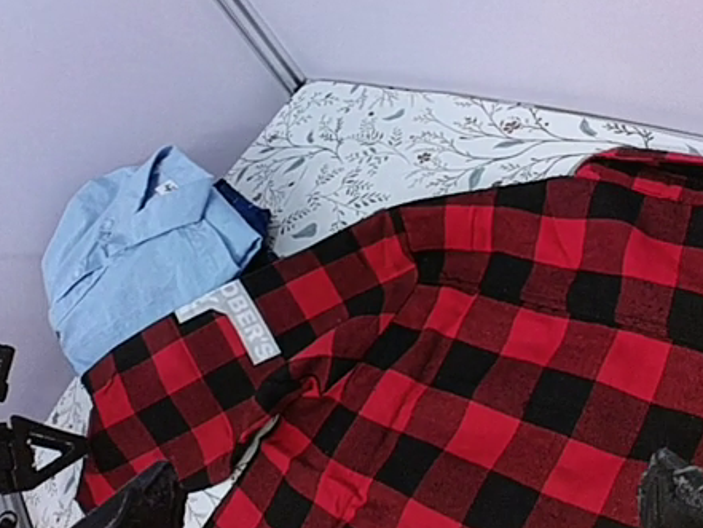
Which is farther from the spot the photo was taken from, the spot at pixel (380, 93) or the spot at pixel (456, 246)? the spot at pixel (380, 93)
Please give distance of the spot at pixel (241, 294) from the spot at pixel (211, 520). 7.9 inches
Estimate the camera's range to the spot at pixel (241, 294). 18.2 inches
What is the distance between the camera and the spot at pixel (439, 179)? 19.9 inches
